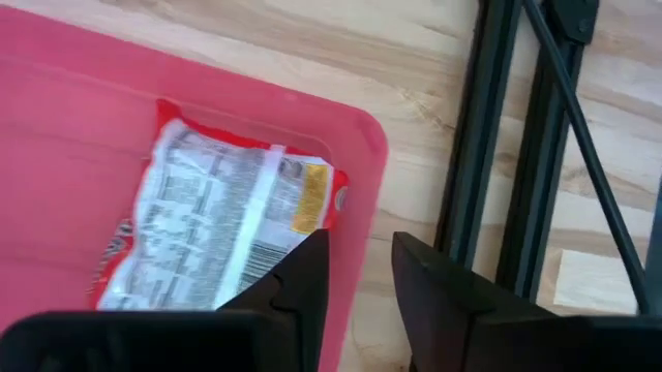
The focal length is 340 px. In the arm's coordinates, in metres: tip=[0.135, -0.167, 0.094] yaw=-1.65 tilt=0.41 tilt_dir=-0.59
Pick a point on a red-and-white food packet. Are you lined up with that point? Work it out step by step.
Red-and-white food packet: at (238, 195)
Where the gripper would land: (320, 220)
Gap right in the image ≈ -0.045 m
Gap up in the image ≈ 0.013 m
Image right, in the arm's axes = (cos(yaw), sin(yaw)) = (cos(-1.65), sin(-1.65)) = (-0.079, -0.997)
Image up, in the arm's axes = (-sin(yaw), cos(yaw)) = (0.997, -0.079)
Move = gap right × image right + gap up × image up = -0.045 × (-0.079, -0.997) + 0.013 × (0.997, -0.079) = (0.017, 0.044) m
Goal = tip + move = (0.135, -0.167) + (0.017, 0.044) = (0.152, -0.123) m
Length of the move = √(0.017² + 0.044²) = 0.047 m
Lined up (within 0.02 m)? 0.047 ≥ 0.02, so no
